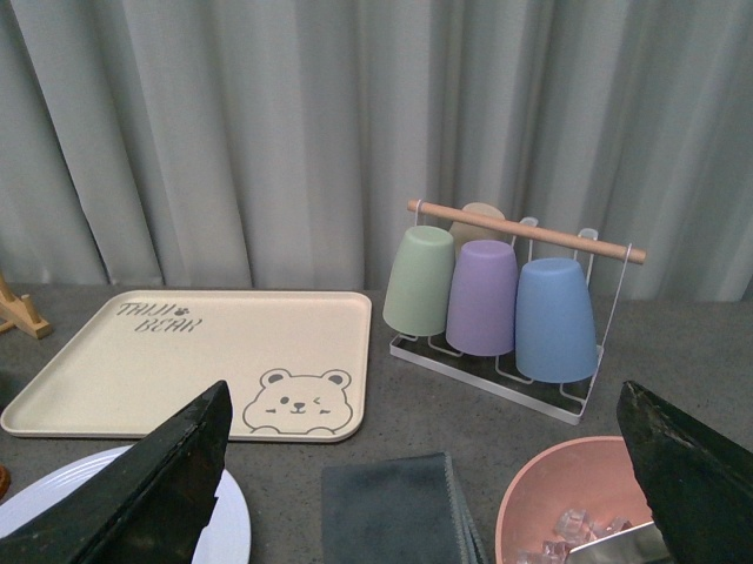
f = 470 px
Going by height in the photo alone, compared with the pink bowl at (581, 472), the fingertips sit higher.
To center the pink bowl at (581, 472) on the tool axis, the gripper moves 14.1 centimetres right and 21.9 centimetres down.
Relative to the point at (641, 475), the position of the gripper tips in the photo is higher.
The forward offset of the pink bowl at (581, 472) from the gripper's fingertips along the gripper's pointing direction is 15.2 centimetres.
